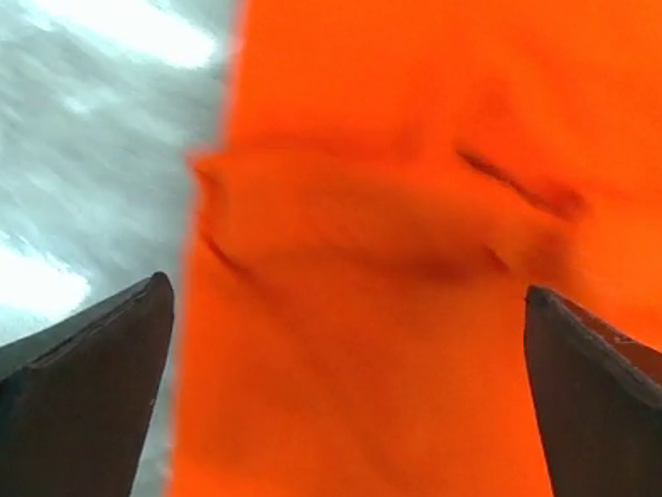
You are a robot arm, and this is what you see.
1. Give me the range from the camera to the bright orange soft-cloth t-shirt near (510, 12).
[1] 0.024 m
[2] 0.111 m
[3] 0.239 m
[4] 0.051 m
3
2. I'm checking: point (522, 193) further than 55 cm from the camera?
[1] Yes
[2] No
2
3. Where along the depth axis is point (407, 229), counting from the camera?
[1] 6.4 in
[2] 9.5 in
2
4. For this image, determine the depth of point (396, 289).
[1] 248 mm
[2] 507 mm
1
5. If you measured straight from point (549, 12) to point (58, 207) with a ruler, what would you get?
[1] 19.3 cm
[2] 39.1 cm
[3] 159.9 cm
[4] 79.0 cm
1
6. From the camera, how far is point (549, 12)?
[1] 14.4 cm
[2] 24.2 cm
2
